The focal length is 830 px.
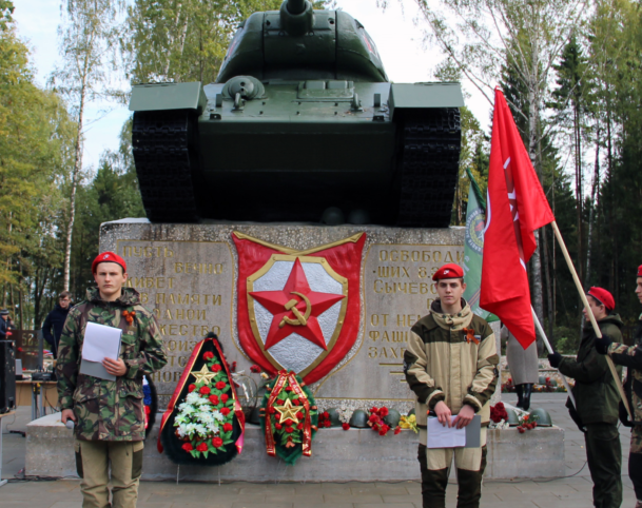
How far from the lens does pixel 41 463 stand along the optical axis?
677 centimetres

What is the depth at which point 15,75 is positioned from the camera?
2553 centimetres

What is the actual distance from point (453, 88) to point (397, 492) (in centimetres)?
340

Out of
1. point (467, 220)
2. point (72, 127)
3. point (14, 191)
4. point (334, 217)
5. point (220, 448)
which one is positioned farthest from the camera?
point (72, 127)

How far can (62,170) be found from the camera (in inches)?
1379

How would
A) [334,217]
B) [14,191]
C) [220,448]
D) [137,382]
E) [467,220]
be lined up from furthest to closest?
[14,191], [467,220], [334,217], [220,448], [137,382]

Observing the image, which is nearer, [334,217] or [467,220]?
[334,217]

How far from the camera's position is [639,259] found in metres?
34.3

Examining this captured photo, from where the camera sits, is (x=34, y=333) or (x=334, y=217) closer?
(x=334, y=217)

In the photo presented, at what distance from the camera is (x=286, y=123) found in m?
7.22

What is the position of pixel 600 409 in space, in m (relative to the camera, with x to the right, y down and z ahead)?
(1.74, 0.97, 5.40)

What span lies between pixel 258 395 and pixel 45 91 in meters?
30.0

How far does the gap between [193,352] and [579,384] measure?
3.30 meters

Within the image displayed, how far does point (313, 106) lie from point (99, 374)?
12.6 ft

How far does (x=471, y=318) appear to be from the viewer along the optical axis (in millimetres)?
4668

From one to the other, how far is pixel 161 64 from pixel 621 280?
21.8 metres

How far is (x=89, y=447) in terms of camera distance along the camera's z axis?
447cm

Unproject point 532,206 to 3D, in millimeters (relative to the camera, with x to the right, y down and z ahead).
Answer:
(1391, -321, 5565)

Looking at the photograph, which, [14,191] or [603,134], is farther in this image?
[603,134]

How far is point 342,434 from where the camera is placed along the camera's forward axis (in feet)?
22.5

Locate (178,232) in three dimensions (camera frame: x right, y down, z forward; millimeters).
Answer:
(-1323, -201, 7612)

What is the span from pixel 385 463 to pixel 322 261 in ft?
6.02

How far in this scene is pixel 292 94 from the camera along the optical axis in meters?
7.82
